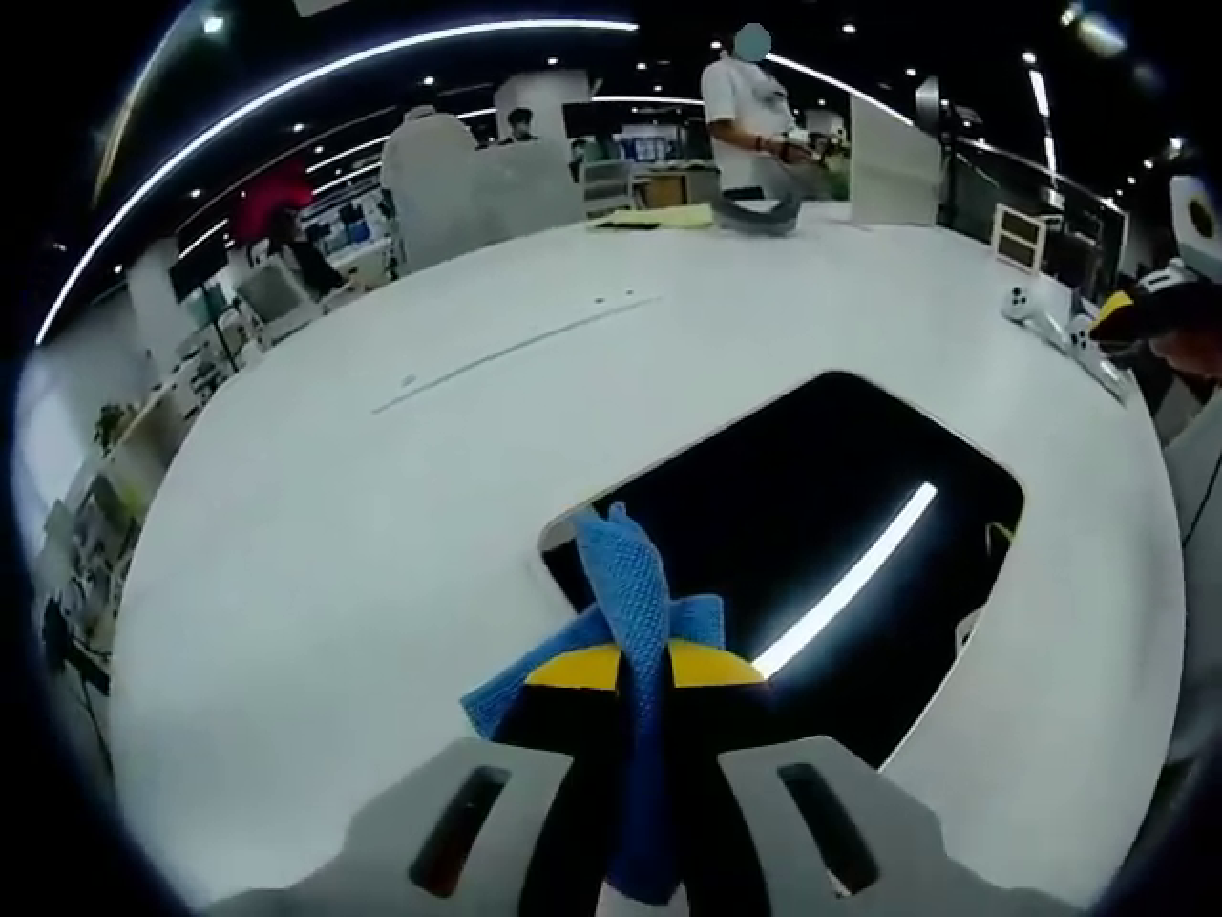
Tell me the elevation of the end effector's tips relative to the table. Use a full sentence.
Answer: The tool tip's height over the table is 1.9cm.
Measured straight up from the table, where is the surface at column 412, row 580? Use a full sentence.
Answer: Relative to the table, the height of the surface at column 412, row 580 is 0.0cm.
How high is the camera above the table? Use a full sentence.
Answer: The camera is 14.1cm above the table.
